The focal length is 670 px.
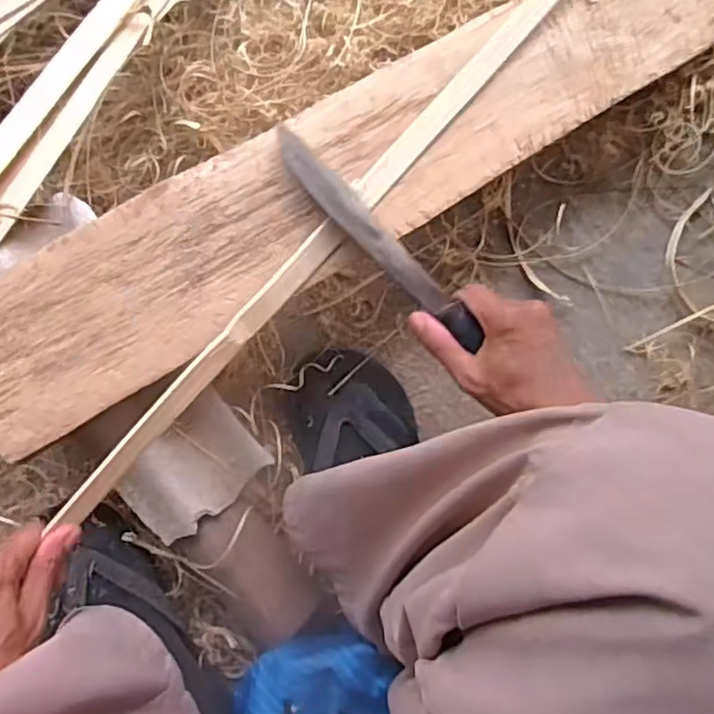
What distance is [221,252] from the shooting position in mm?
503

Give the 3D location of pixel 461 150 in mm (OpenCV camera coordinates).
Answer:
(83, -173, 564)

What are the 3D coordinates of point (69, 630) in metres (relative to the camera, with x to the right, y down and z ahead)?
(-0.176, 0.164, 0.392)

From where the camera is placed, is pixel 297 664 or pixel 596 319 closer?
pixel 297 664

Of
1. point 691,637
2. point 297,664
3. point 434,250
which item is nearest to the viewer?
point 691,637

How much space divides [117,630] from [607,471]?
0.372m

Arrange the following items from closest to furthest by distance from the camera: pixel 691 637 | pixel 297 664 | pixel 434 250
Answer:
pixel 691 637
pixel 297 664
pixel 434 250

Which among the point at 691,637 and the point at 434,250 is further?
the point at 434,250

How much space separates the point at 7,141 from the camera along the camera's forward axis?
1.701 feet

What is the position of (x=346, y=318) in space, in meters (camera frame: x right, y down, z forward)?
(-0.014, -0.038, 0.635)

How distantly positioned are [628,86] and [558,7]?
0.092m

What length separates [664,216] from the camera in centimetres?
70.4

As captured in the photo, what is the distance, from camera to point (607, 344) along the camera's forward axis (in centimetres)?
68.0

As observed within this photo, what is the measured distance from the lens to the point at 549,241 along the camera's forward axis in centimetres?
67.0

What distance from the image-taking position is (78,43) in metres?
0.536

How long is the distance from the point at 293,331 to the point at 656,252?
37.7 centimetres

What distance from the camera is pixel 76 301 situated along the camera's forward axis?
0.472 m

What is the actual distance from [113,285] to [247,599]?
0.270 meters

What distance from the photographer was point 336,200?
506mm

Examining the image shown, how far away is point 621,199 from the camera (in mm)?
696

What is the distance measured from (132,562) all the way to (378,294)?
32.6 cm

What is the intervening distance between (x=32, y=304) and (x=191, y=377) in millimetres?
125

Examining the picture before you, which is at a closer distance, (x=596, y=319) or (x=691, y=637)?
(x=691, y=637)
